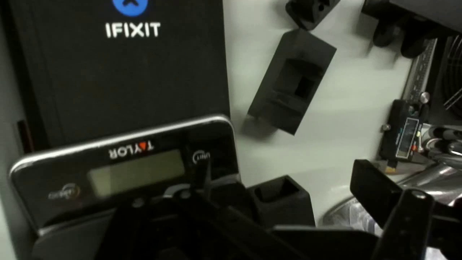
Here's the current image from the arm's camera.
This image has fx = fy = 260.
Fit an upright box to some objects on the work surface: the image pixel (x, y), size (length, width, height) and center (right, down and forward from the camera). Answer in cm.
1. black hollow plastic block: [301, 60]; [7.4, 3.7, 3.3]; [4.6, -4.0, 21.7] cm

